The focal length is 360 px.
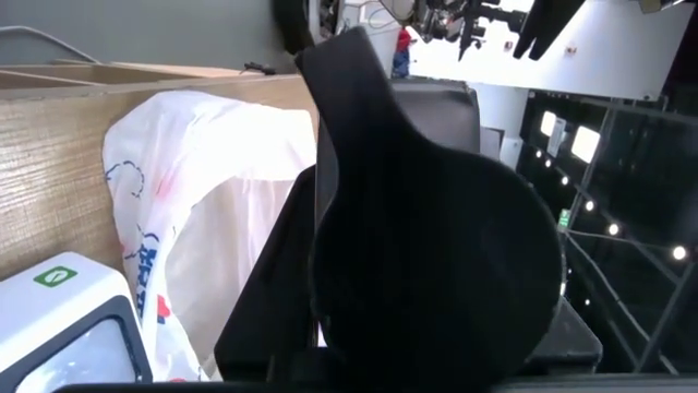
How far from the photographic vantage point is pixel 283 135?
316 millimetres

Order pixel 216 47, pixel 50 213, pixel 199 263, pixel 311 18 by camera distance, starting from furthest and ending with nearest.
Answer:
1. pixel 311 18
2. pixel 216 47
3. pixel 199 263
4. pixel 50 213

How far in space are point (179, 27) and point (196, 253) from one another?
3.750 ft

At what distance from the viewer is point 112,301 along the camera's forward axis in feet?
0.727

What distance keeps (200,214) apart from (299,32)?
1672 millimetres

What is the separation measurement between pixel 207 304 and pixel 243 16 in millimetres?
1497

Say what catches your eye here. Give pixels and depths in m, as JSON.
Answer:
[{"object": "packet", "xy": [164, 164], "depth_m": 0.265}, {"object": "bag", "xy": [207, 207], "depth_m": 0.386}, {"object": "scanner", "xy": [65, 328], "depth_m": 0.194}]

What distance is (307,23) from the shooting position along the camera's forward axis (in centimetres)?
176.6

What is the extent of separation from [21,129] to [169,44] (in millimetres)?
1179

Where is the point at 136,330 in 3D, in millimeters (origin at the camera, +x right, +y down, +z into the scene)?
(-146, 93, 243)

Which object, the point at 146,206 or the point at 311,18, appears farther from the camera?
the point at 311,18

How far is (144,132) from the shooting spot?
0.263m

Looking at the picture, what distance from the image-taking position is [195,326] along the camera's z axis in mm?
409

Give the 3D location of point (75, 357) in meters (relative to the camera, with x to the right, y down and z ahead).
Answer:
(-0.155, 0.092, 0.201)

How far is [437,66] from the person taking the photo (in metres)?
4.753

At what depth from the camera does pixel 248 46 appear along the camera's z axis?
5.387 feet

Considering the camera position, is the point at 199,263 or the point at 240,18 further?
the point at 240,18

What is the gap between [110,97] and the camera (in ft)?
0.836
